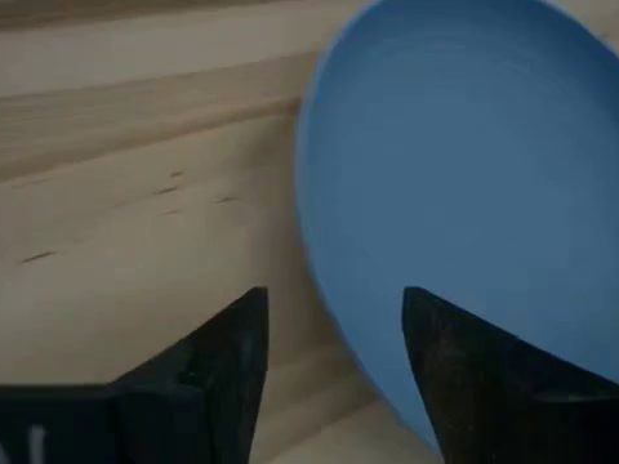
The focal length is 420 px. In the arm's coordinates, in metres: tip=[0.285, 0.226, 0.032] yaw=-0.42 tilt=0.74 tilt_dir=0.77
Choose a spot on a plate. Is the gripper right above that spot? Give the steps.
Plate: pixel (494, 181)
Spot straight below the gripper: (306, 321)
Error right in the image ≈ 0.086 m
Error up in the image ≈ 0.064 m
Image right, in the arm's axes = (cos(yaw), sin(yaw)) = (cos(-0.42), sin(-0.42)) = (0.913, -0.408)
Image up, in the arm's axes = (-sin(yaw), cos(yaw)) = (0.408, 0.913)
Move = error right · image right + error up · image up = 0.086 · (0.913, -0.408) + 0.064 · (0.408, 0.913) = (0.105, 0.023) m
Target = tip + move = (0.285, 0.226) + (0.105, 0.023) = (0.390, 0.249) m
Distance to move = √(0.105² + 0.023²) = 0.107 m
Lined up (within 0.02 m)? 0.107 ≥ 0.02, so no
